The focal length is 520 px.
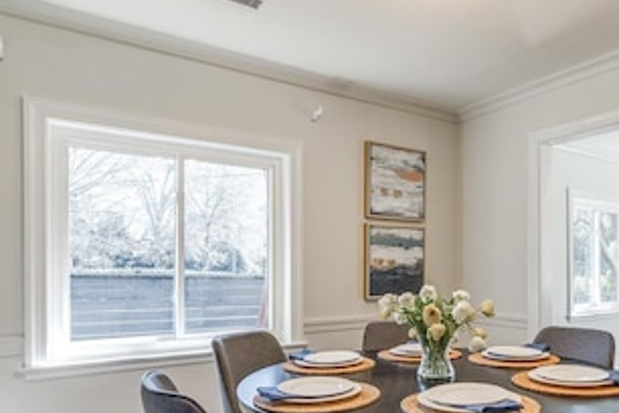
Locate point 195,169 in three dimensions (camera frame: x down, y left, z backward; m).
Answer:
(-0.20, 0.66, -3.43)

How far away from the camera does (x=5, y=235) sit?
284 centimetres

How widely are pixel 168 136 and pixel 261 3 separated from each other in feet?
3.14

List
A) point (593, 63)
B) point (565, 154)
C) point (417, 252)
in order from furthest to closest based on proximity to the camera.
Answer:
point (565, 154) > point (417, 252) > point (593, 63)

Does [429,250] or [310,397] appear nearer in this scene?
[310,397]

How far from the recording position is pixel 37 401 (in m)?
2.80

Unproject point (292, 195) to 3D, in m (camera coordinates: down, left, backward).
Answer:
(-0.06, 0.08, -3.55)

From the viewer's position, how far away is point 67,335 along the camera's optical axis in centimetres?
300

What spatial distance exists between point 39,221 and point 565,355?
267 cm

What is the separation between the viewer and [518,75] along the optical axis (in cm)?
346

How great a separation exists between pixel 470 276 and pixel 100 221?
8.67 feet

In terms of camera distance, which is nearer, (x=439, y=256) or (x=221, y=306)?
(x=221, y=306)

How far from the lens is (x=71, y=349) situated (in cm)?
300

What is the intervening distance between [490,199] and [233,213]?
6.34 ft

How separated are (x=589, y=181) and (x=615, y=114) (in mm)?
2756

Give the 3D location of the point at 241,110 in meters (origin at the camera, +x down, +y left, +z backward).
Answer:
(-0.58, 0.38, -3.49)

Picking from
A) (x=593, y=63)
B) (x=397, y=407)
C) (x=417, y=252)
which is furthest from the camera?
(x=417, y=252)

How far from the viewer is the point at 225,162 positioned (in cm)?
352

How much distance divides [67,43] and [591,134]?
10.1 feet

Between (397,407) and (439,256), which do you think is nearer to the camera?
(397,407)

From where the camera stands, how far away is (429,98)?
3993 millimetres

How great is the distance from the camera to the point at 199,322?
3.32m

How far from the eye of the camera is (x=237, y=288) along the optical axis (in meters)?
3.46
